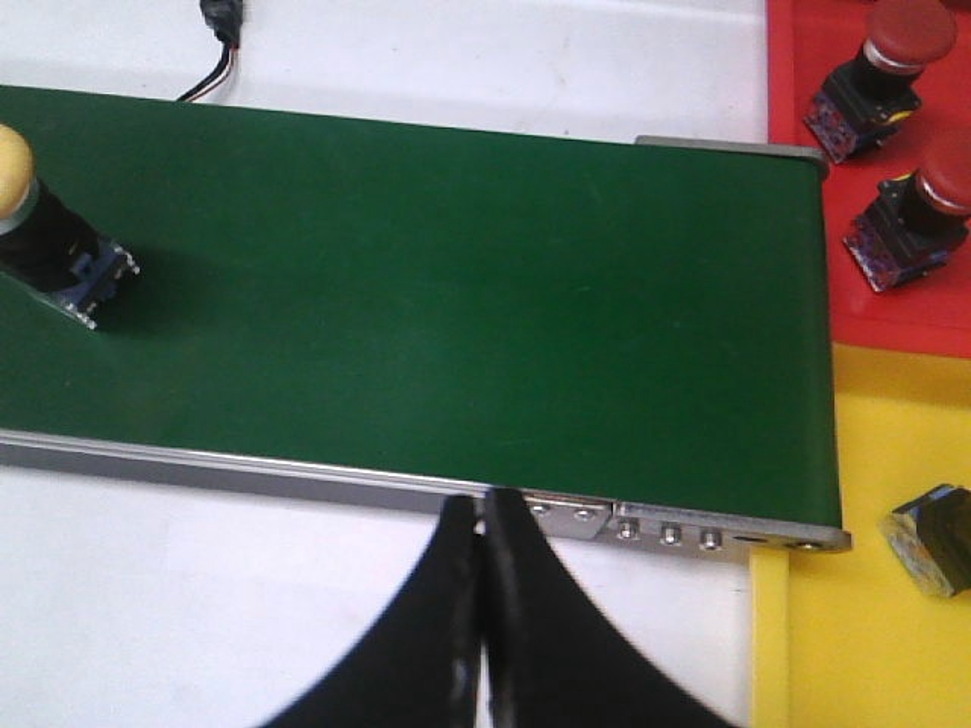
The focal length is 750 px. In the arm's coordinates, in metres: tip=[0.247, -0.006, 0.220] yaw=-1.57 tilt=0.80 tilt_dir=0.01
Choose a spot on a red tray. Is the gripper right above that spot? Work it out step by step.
Red tray: pixel (921, 317)
Going straight down, the gripper lands at: (506, 630)
Error right in the image ≈ 0.195 m
Error up in the image ≈ 0.138 m
Image right, in the arm's axes = (cos(yaw), sin(yaw)) = (cos(-1.57), sin(-1.57)) = (0.001, -1.000)
Image up, in the arm's axes = (-sin(yaw), cos(yaw)) = (1.000, 0.001)
Move = error right * image right + error up * image up = 0.195 * (0.001, -1.000) + 0.138 * (1.000, 0.001) = (0.138, -0.195) m
New position = tip + move = (0.247, -0.006) + (0.138, -0.195) = (0.385, -0.201) m
Length of the move = sqrt(0.138^2 + (-0.195)^2) = 0.239 m
Lined up (within 0.02 m)? 0.239 >= 0.02, so no
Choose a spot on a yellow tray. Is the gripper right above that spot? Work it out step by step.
Yellow tray: pixel (857, 651)
Going straight down, the gripper lands at: (506, 630)
Error right in the image ≈ 0.137 m
Error up in the image ≈ -0.004 m
Image right, in the arm's axes = (cos(yaw), sin(yaw)) = (cos(-1.57), sin(-1.57)) = (0.001, -1.000)
Image up, in the arm's axes = (-sin(yaw), cos(yaw)) = (1.000, 0.001)
Move = error right * image right + error up * image up = 0.137 * (0.001, -1.000) + (-0.004) * (1.000, 0.001) = (-0.004, -0.137) m
New position = tip + move = (0.247, -0.006) + (-0.004, -0.137) = (0.243, -0.143) m
Length of the move = sqrt((-0.004)^2 + (-0.137)^2) = 0.137 m
Lined up (within 0.02 m)? 0.137 >= 0.02, so no
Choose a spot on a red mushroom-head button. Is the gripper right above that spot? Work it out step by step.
Red mushroom-head button: pixel (915, 31)
Going straight down, the gripper lands at: (506, 630)
Error right in the image ≈ 0.181 m
Error up in the image ≈ 0.234 m
Image right, in the arm's axes = (cos(yaw), sin(yaw)) = (cos(-1.57), sin(-1.57)) = (0.001, -1.000)
Image up, in the arm's axes = (-sin(yaw), cos(yaw)) = (1.000, 0.001)
Move = error right * image right + error up * image up = 0.181 * (0.001, -1.000) + 0.234 * (1.000, 0.001) = (0.234, -0.181) m
New position = tip + move = (0.247, -0.006) + (0.234, -0.181) = (0.481, -0.187) m
Length of the move = sqrt(0.234^2 + (-0.181)^2) = 0.296 m
Lined up (within 0.02 m)? 0.296 >= 0.02, so no
